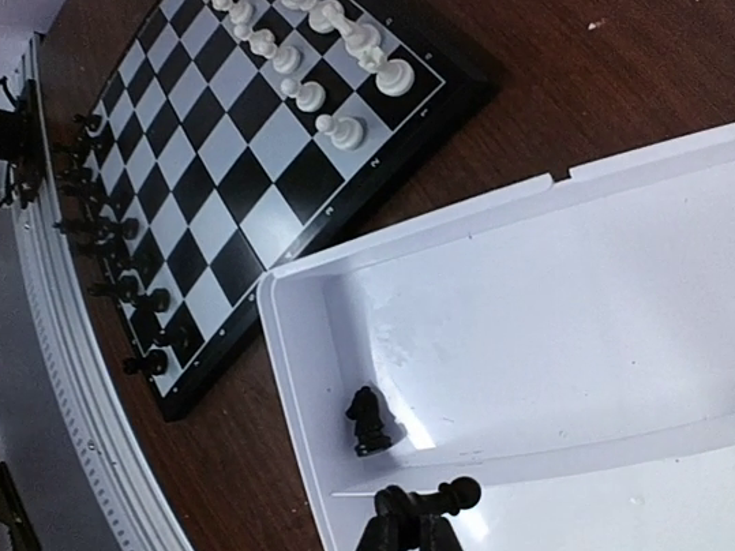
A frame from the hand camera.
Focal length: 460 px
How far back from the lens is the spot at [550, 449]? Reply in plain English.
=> 6.9 inches, roughly.
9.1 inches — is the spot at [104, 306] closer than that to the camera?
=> No.
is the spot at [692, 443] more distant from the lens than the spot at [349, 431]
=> No.
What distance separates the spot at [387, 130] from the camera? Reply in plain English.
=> 7.9 inches from the camera.
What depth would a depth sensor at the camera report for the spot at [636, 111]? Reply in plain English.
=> Close to 6.4 inches.
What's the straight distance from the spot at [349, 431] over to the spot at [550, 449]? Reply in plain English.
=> Best guess: 3.8 inches.
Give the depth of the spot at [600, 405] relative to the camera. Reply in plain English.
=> That's 6.5 inches.
